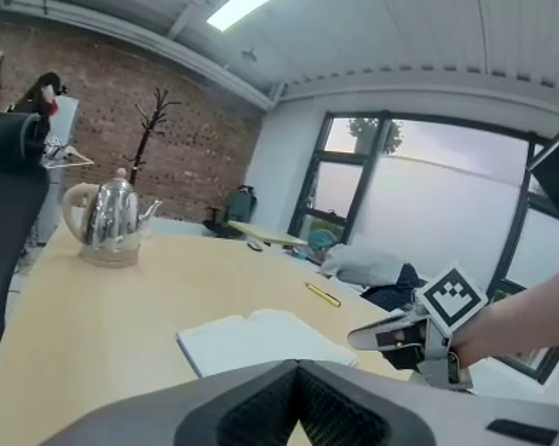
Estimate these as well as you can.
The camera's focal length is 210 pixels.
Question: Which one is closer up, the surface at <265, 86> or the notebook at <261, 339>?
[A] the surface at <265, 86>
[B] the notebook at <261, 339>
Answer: [B] the notebook at <261, 339>

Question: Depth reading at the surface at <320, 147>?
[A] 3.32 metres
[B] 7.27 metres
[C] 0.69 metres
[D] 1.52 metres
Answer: [A] 3.32 metres

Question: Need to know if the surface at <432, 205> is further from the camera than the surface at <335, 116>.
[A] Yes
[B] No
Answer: [B] No

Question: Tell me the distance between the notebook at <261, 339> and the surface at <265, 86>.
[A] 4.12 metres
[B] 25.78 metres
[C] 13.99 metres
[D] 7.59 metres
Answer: [A] 4.12 metres

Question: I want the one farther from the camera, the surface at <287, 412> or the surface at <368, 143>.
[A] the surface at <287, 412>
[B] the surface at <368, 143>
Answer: [B] the surface at <368, 143>

